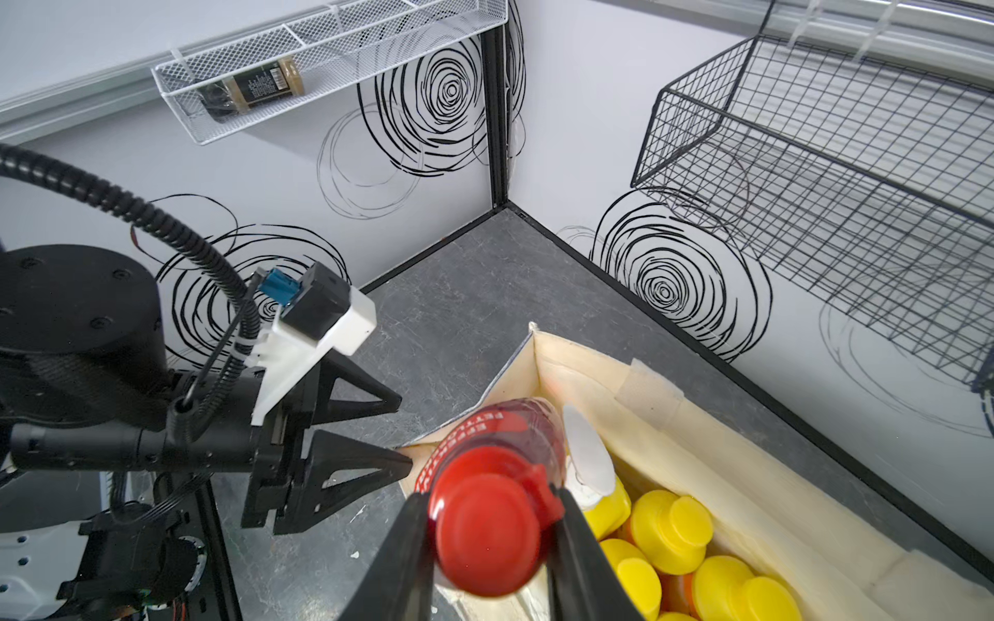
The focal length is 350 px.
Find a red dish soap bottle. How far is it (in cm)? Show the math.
Position in the image: (488, 475)
Edges: (429, 495), (557, 498)
Size in pixels = √((557 - 429)² + (498 - 495)²) = 128 px
Actual size ≈ 3.0 cm
Depth = focal length · actual size / size in pixels = 350 · 3.0 / 128 = 8.2 cm
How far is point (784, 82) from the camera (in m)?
0.335
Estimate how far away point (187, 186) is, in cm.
48.2
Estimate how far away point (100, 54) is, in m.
0.371
